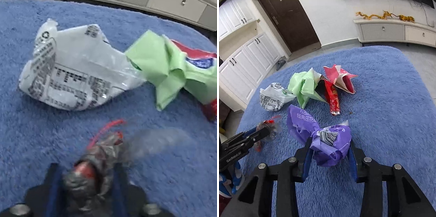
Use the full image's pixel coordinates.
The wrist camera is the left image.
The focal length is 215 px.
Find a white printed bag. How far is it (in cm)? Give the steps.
Location: (65, 74)
Edge pixels: (69, 110), (102, 30)
Apparent span = sqrt((102 - 69)^2 + (110 - 30)^2) = 87 px
Physical span: about 6.7 cm
Depth = focal length * physical span / apparent span = 215 * 6.7 / 87 = 16.6 cm
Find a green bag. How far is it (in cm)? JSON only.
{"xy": [173, 67], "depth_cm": 17.5}
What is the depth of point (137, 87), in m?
0.207
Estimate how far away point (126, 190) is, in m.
0.095
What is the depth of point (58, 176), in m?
0.108
